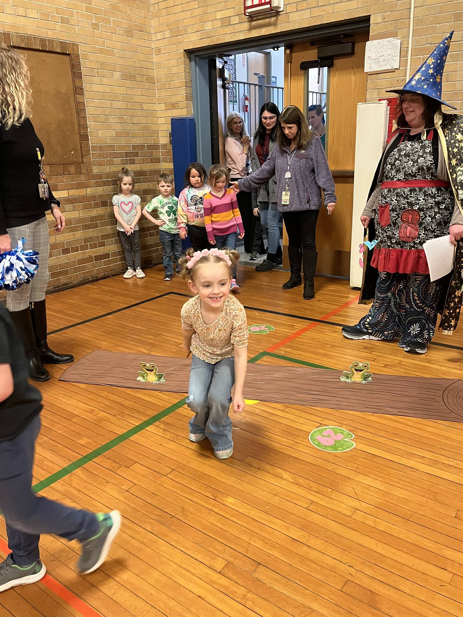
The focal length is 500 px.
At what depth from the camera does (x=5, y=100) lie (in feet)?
8.15

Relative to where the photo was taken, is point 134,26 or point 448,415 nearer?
point 448,415

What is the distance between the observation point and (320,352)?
10.9ft

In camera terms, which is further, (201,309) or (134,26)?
(134,26)

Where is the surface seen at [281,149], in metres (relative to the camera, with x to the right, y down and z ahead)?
(0.44, -1.39, 4.41)

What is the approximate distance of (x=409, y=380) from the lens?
2861mm

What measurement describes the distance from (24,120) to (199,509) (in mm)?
2182

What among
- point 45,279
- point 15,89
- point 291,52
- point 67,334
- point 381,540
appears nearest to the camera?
point 381,540

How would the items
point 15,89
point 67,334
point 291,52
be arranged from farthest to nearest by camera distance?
1. point 291,52
2. point 67,334
3. point 15,89

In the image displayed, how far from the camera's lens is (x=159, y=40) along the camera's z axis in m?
5.74

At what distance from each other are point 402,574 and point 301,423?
94cm

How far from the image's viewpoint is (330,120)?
482cm

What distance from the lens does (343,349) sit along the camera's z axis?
11.0ft

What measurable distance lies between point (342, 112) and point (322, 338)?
2.41m

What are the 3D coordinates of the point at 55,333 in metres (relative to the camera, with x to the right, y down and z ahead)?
(-1.36, 0.19, 3.86)

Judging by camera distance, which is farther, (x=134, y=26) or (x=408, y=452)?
(x=134, y=26)

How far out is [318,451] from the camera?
7.34 ft

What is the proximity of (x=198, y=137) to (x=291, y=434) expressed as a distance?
438 cm

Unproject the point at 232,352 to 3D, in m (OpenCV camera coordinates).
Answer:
(0.00, 0.19, 2.18)

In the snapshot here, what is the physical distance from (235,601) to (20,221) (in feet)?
7.19

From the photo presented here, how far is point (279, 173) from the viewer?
14.6 feet

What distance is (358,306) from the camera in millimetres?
4215

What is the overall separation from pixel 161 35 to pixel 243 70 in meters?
2.90
